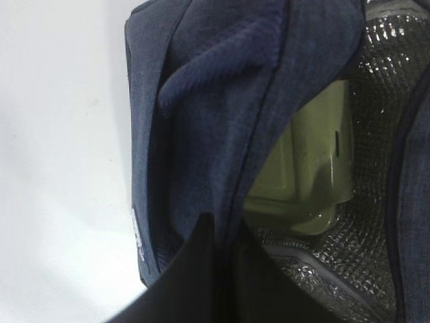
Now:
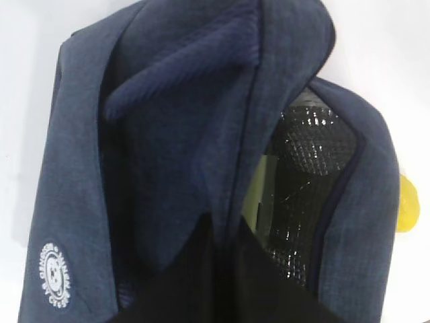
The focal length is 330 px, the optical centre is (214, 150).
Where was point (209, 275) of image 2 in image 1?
on the gripper
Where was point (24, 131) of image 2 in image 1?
[103, 61]
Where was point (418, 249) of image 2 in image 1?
out of view
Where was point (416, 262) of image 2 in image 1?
out of view
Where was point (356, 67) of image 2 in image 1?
out of view
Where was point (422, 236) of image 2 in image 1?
out of view
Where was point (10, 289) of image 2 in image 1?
[101, 202]
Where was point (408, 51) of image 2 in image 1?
out of view
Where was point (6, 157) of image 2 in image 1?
[90, 85]
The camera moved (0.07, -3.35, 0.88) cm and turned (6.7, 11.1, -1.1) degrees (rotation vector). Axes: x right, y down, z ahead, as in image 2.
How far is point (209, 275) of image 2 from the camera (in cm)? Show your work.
Same point in image 1: it moves with the camera, so can't triangulate
Estimated depth ≈ 7.9 cm
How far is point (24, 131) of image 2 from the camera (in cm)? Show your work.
Same point in image 1: (103, 61)
Lens distortion: small
Corrected for the turn = (103, 61) rotated by (-6.7, -11.1, 1.1) degrees = (31, 93)
Shift in y = 93 - 131 = -38 px
Pixels from centre = 93 - 150 = -57 px
Depth = (focal length · move down - pixels from centre · move ahead) / shift = (330 · (-3.35) - (-57) · 0.88) / (-38) = (-1105.5 - (-50.16)) / (-38) = -1055.34 / (-38) = 27.8 cm
